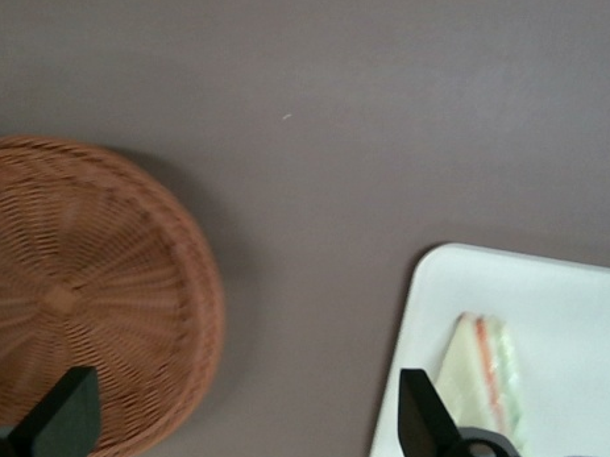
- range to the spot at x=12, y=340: 18.2 in
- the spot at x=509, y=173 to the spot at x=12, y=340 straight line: 18.7 in
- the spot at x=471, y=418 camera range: 20.2 in
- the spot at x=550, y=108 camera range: 17.7 in
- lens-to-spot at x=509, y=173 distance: 18.1 in
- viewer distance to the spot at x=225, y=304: 18.8 in
